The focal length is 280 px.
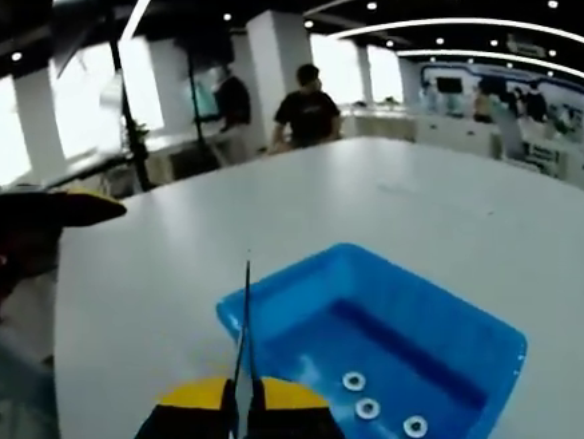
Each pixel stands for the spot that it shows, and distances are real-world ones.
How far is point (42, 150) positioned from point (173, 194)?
12.570 ft

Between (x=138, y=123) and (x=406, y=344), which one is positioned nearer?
(x=406, y=344)

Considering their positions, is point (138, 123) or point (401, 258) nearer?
point (401, 258)

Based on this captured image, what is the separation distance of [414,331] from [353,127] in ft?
10.056

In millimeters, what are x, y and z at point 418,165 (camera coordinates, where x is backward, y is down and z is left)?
(-694, -146, -342)

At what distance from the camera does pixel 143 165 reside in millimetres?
820

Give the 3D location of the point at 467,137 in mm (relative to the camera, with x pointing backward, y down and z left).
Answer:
(-2043, -719, -1544)

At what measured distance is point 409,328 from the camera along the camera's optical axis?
184mm

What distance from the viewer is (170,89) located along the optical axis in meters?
3.576

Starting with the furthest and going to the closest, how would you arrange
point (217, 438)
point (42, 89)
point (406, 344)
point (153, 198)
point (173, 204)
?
1. point (42, 89)
2. point (153, 198)
3. point (173, 204)
4. point (406, 344)
5. point (217, 438)

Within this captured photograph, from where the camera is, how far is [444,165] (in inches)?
27.07

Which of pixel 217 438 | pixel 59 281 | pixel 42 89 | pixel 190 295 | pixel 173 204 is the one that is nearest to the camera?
pixel 217 438

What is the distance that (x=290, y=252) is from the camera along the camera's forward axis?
33.3 centimetres

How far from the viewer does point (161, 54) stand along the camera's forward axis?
3326 millimetres

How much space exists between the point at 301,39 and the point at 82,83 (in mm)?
3110

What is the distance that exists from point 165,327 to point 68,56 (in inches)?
36.00

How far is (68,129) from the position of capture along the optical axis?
2870 millimetres

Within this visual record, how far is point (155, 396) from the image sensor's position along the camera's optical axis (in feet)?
0.498

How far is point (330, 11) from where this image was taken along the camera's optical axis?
141.58 inches

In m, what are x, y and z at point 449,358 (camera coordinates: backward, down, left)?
(-0.154, 0.089, -0.112)

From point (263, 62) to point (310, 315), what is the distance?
3979 mm

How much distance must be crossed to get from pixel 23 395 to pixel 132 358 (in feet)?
0.361

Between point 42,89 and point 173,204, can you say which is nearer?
point 173,204
